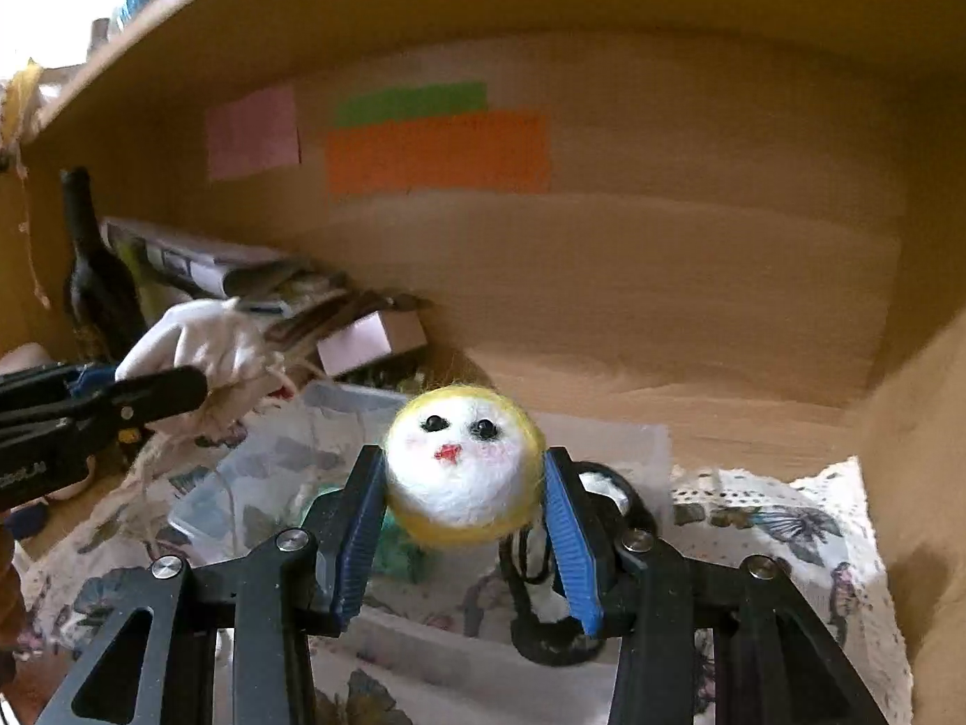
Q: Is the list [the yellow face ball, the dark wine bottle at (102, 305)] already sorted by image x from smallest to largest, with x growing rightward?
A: No.
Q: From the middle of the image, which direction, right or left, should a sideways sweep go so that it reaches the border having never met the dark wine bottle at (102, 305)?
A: Right.
